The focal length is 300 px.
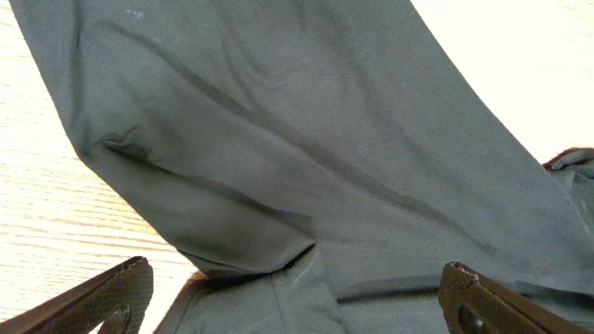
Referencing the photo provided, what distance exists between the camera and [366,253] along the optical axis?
26.9 cm

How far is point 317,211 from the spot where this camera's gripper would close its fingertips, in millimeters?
165

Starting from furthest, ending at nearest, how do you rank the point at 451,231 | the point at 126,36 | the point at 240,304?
the point at 451,231 > the point at 240,304 > the point at 126,36

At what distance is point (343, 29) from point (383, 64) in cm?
4.5

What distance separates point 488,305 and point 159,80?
0.799 ft

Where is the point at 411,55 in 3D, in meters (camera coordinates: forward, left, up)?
(0.260, -0.099, 0.098)

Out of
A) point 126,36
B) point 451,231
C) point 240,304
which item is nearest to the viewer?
point 126,36

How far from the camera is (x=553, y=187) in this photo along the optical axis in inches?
11.50

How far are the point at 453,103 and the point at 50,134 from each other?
33.0 cm

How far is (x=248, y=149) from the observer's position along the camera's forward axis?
0.809ft

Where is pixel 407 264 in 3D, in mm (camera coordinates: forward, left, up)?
(276, -101, -89)

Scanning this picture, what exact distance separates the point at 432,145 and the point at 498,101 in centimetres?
7.7

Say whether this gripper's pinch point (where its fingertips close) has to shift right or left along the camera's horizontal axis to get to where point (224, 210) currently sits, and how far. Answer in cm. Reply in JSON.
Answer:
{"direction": "left", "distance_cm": 5.9}

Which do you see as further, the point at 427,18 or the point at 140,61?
the point at 427,18

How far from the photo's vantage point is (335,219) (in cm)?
26.2

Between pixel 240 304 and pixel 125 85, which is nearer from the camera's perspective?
pixel 125 85

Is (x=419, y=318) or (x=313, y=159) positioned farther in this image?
(x=419, y=318)

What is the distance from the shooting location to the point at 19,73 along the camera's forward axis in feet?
0.714

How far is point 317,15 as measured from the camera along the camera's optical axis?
0.246 metres

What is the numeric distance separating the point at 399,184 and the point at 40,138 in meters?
0.289

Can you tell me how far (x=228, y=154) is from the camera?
0.244 meters

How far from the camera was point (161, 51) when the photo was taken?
0.757ft

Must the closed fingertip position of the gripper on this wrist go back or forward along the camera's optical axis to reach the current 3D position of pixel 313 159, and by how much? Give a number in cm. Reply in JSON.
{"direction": "forward", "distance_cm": 16.0}

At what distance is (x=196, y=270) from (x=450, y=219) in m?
0.230

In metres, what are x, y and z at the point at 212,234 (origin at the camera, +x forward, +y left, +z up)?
(0.247, 0.070, -0.055)

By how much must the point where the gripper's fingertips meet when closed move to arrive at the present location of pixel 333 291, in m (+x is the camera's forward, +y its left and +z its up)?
(0.172, -0.033, -0.076)

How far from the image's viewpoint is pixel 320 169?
256 millimetres
